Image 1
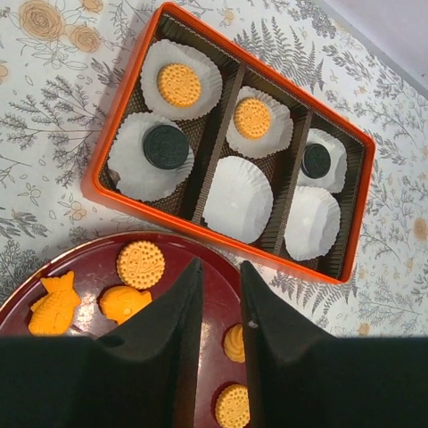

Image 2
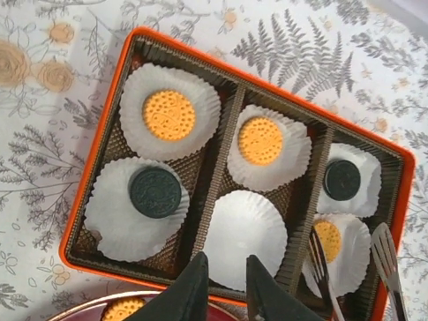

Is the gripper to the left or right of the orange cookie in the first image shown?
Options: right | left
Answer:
right
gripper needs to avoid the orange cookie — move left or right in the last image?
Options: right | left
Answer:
left
